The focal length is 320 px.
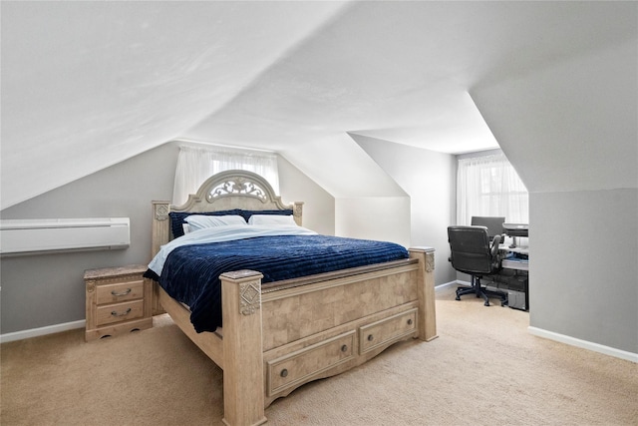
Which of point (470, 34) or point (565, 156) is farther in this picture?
point (565, 156)

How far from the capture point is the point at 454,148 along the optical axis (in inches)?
190

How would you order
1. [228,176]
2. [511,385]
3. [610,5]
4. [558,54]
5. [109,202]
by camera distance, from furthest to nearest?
1. [228,176]
2. [109,202]
3. [511,385]
4. [558,54]
5. [610,5]

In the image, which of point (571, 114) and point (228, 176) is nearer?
point (571, 114)

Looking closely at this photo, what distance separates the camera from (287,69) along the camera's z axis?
221 cm

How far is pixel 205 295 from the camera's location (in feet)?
6.53

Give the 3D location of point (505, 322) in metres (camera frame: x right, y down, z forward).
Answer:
(2.04, 1.20, 3.54)

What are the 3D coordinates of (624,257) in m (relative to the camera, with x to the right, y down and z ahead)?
(2.51, 0.37, 2.66)

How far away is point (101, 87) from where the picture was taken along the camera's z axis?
1.09 meters

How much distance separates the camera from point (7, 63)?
600mm

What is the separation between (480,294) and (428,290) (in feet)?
6.19

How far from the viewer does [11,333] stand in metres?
3.06

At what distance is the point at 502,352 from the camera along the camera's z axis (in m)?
2.79

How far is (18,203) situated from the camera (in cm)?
305

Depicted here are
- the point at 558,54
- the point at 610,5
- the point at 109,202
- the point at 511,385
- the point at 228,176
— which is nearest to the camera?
the point at 610,5

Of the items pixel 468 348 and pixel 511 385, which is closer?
pixel 511 385

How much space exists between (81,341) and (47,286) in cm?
69

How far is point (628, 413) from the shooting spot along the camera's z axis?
197 centimetres

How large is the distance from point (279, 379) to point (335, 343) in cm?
50

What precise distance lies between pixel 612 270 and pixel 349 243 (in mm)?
2221

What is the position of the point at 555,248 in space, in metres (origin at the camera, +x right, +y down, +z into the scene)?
(2.23, 0.34, 3.04)

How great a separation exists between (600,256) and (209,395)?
3321mm

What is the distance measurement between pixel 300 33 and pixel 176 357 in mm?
2638
